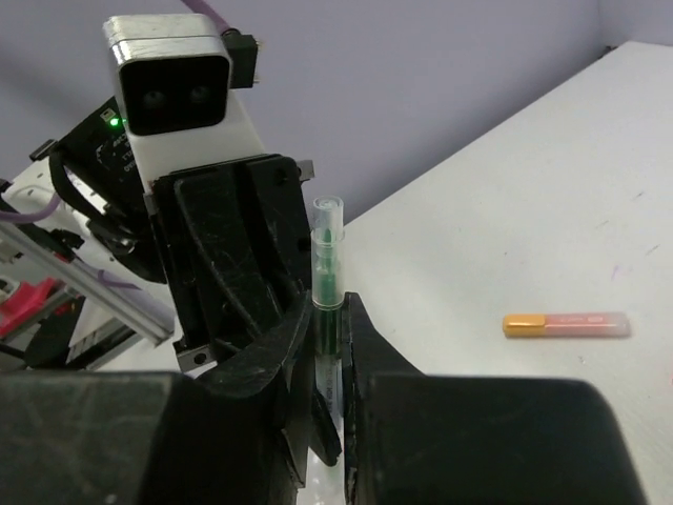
**Question:** How far does the orange stick at (567, 325) lie from the point of view of this shot?
**Answer:** ~0.419 metres

**Question:** distance the cap at (327, 225) and the orange stick at (567, 325)
**Answer:** ~0.395 metres

**Question:** How far is the cap at (327, 225) from where the picture was taken?
**Answer:** ~0.110 metres

**Question:** Could you check which is nearer to the camera, the spot at (306, 74) or the spot at (105, 177)?
**Answer:** the spot at (105, 177)

**Question:** how far away is the spot at (284, 488) from the camera in this shot
**Answer:** ~0.073 metres

**Question:** Give me the range from the camera to the spot at (423, 481).
**Answer:** ~0.029 metres

